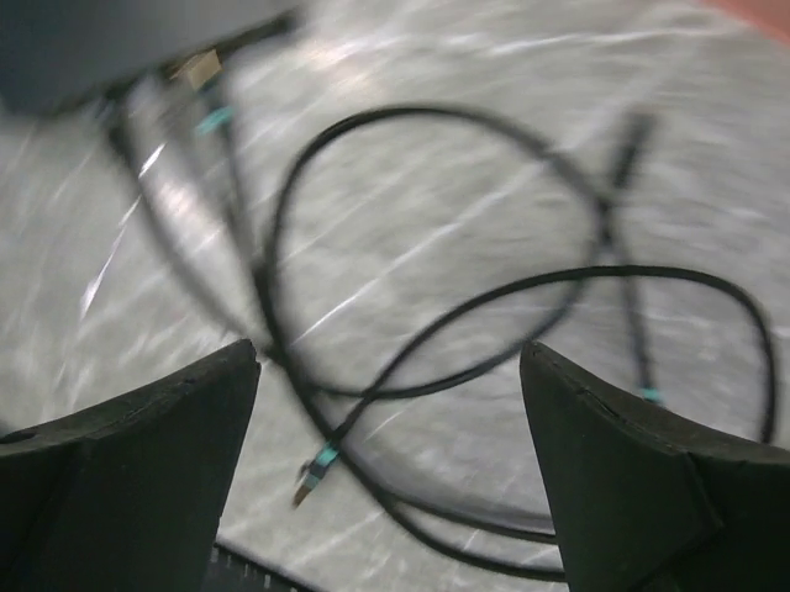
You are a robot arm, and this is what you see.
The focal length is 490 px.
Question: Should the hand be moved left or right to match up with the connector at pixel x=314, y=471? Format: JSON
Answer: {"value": "left"}

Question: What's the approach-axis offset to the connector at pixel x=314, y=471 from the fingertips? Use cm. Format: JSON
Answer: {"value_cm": 2.5}

